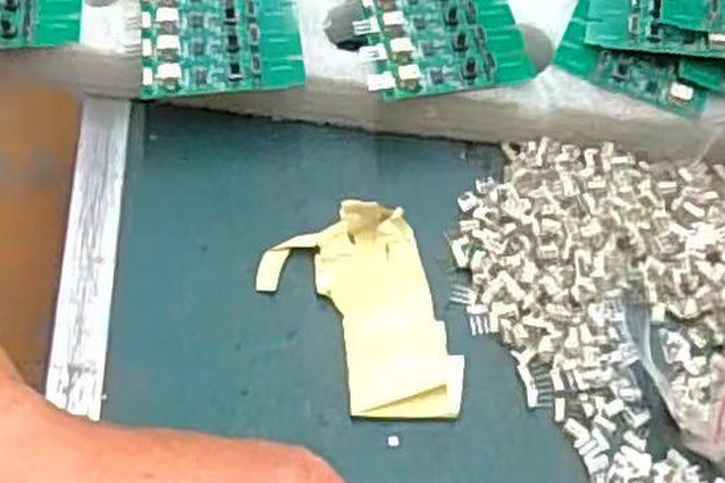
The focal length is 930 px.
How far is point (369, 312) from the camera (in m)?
0.326
